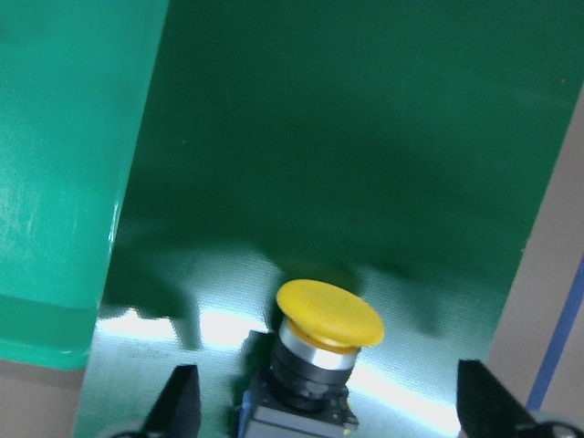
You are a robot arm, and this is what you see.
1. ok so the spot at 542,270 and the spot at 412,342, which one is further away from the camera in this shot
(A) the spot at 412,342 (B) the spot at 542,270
B
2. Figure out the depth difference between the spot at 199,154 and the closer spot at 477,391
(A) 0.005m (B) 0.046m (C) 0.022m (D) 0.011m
C
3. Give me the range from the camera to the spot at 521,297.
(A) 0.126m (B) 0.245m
B
